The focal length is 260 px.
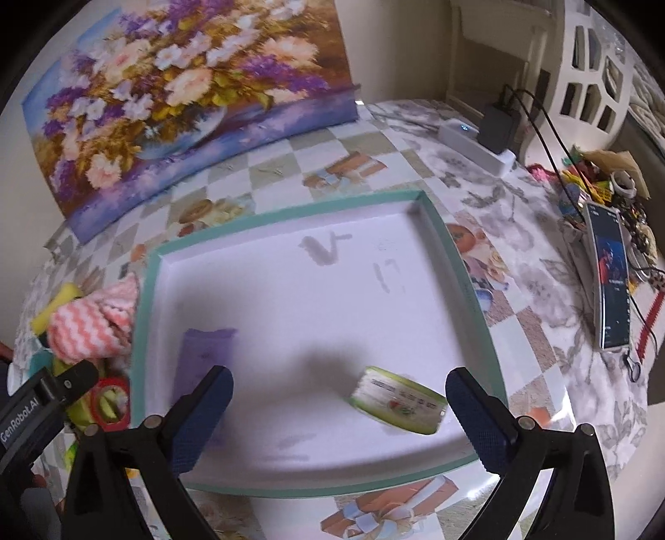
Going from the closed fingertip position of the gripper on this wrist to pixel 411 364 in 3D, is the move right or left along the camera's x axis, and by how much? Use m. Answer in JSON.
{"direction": "right", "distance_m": 0.056}

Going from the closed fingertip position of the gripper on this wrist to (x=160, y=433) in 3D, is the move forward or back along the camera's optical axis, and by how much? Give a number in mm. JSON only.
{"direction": "back", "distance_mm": 73}

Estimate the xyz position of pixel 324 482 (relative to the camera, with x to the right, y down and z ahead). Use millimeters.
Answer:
(-9, 138, 148)

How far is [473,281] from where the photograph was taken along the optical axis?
0.689ft

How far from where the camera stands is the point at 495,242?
0.740 ft

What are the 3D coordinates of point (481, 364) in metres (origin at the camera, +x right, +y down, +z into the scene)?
(0.110, 0.055, 0.167)

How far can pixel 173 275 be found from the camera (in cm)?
24.5

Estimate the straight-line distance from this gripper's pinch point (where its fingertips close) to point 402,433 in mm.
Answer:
87

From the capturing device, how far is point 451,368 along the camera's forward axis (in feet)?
0.583

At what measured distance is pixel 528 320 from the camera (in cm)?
18.6

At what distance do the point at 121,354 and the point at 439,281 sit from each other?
348 millimetres

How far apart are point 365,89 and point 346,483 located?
1.870ft

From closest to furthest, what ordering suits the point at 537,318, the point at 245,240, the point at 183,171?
the point at 537,318, the point at 245,240, the point at 183,171

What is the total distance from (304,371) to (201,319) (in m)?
0.112

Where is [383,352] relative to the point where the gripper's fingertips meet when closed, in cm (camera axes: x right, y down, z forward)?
(3.5, 1.0, 6.0)

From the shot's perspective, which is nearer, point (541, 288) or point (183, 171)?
point (541, 288)

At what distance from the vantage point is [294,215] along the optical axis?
235 millimetres

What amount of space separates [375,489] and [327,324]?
13.0cm

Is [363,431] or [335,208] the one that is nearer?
[363,431]

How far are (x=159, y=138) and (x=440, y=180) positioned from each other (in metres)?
0.419

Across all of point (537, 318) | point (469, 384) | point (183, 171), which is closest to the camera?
point (469, 384)

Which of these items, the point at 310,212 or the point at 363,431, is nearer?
the point at 363,431

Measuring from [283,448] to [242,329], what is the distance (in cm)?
10.5

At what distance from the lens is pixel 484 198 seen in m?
0.254

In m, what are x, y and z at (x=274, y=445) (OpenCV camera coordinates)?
(-0.047, 0.116, 0.164)

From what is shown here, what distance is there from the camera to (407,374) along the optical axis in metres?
0.180

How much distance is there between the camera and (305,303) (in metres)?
0.215
